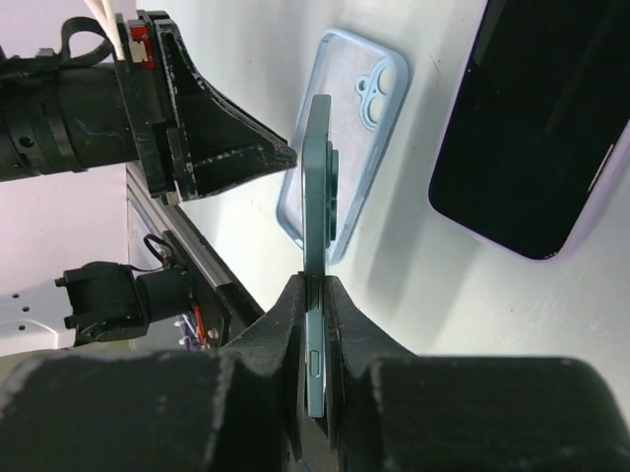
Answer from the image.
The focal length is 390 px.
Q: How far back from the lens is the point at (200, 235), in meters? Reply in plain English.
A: Roughly 0.502 m from the viewpoint.
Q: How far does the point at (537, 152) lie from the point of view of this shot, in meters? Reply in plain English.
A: It's about 0.156 m away.
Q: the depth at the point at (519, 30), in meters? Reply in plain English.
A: The depth is 0.154 m.
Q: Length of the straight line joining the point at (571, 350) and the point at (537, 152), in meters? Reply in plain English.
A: ~0.088 m
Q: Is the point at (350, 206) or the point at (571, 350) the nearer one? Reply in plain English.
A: The point at (571, 350) is closer.
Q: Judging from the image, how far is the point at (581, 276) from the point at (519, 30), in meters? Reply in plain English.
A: I get 0.105 m.
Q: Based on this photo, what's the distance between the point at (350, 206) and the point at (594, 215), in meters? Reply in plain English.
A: Roughly 0.141 m.
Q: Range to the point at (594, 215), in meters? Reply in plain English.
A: The depth is 0.152 m.
